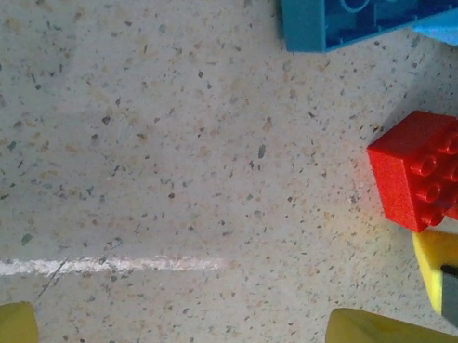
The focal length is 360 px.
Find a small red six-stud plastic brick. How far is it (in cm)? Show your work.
Pixel: (420, 160)
Endpoints: (412, 113), (442, 219)
Size in the image = √((442 - 412)² + (219 - 113)²) = 110 px
Actual size ≈ 5.1 cm
Distance = focal length · actual size / size in the image = 360 · 5.1 / 110 = 16.7 cm
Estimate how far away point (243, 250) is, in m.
0.163
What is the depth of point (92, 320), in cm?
14.7
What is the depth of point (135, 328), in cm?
15.6
